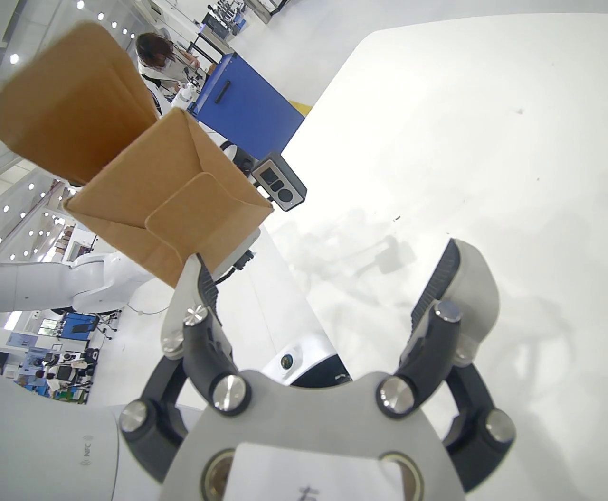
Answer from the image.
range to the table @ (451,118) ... 35.1 cm
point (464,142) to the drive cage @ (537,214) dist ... No drive cage visible
